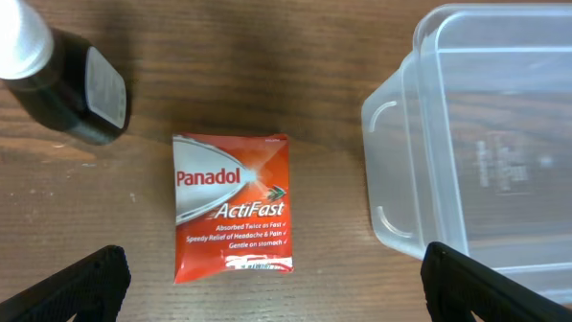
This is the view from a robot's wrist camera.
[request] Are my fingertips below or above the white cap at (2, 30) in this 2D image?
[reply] below
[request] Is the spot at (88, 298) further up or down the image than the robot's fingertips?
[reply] down
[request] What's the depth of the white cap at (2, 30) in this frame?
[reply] 10.5 cm
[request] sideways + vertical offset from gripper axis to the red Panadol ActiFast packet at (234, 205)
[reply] left 1.8 cm / down 3.4 cm
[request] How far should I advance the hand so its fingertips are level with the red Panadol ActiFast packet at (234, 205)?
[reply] 7.5 cm
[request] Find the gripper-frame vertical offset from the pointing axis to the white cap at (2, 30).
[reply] up 6.3 cm
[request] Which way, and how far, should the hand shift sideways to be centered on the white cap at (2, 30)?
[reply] left 9.0 cm
